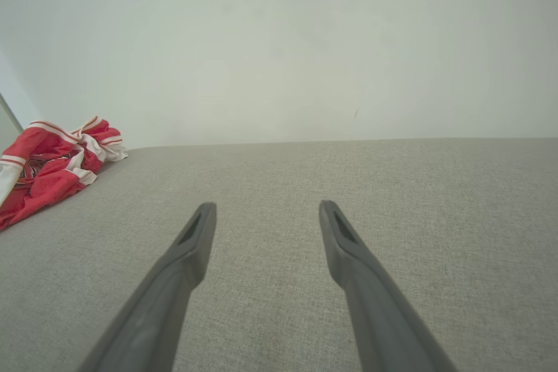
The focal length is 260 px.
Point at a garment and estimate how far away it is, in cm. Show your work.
Position in the image: (52, 160)
Endpoints: (6, 149), (37, 209)
Apparent span = √((37 - 6)² + (209 - 149)²) = 68 px
Real span ≈ 10.2 cm
Distance = focal length × real span / apparent span = 260 × 10.2 / 68 = 39.0 cm
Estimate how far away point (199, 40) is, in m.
0.582
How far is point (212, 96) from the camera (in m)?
0.647
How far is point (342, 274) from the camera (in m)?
0.083
